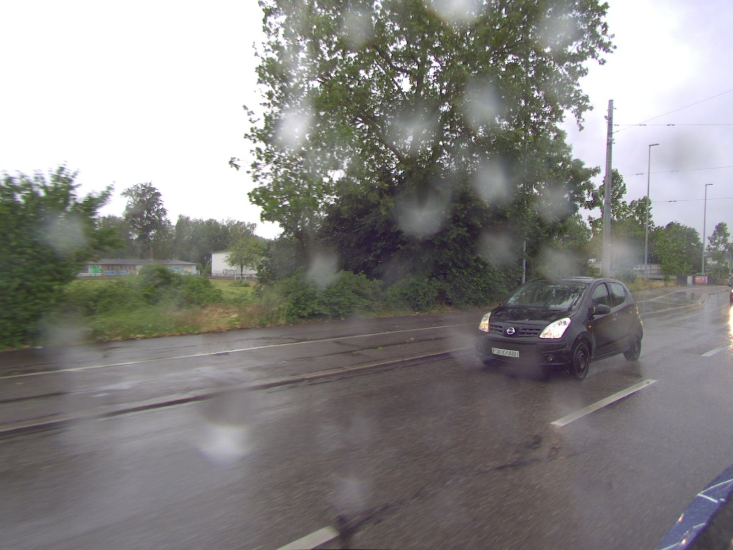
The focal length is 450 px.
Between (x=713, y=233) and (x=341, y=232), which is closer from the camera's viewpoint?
(x=341, y=232)

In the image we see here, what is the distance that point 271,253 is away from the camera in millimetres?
18356

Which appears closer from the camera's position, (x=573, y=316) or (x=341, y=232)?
(x=573, y=316)

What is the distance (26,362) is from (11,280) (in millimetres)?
1747

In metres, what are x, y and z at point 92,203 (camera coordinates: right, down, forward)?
(-5.53, -1.40, 8.96)

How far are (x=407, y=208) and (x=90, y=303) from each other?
9720 millimetres

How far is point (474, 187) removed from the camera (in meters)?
16.3

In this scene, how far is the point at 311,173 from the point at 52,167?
5.35 metres

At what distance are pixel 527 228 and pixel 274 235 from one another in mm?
10514

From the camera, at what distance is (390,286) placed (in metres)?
15.1

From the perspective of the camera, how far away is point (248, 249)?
1833 centimetres

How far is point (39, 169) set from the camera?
797 cm

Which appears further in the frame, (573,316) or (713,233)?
(713,233)

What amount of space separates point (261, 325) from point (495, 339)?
569 cm

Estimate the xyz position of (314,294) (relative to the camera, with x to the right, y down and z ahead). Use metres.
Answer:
(-1.39, 0.51, 12.06)

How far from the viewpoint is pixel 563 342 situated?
6.50m

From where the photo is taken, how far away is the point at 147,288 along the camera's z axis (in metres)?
12.2

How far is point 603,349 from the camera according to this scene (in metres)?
7.00

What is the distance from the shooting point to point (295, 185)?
11.7 meters

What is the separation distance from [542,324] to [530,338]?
247mm

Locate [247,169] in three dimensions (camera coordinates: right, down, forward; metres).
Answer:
(-3.10, -2.63, 11.68)

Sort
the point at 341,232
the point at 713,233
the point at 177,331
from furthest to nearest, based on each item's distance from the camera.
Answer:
the point at 713,233, the point at 341,232, the point at 177,331

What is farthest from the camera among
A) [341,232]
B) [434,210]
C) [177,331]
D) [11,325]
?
[341,232]
